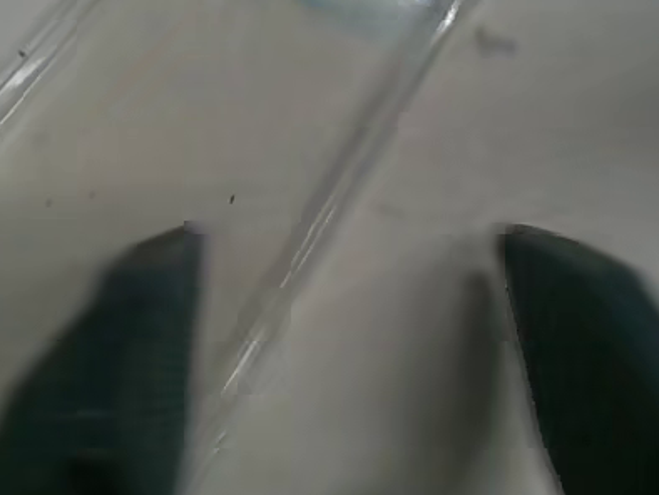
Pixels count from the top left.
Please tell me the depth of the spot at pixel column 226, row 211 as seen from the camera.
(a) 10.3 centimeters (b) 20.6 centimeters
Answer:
a
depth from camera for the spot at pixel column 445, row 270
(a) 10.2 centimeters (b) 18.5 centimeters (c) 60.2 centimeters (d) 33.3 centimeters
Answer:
a
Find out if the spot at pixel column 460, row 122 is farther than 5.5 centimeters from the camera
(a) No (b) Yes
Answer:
b
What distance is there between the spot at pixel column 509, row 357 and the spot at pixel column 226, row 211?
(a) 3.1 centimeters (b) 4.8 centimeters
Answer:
b
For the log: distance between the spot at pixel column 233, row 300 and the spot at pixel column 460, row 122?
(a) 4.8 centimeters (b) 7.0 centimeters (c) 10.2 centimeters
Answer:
a
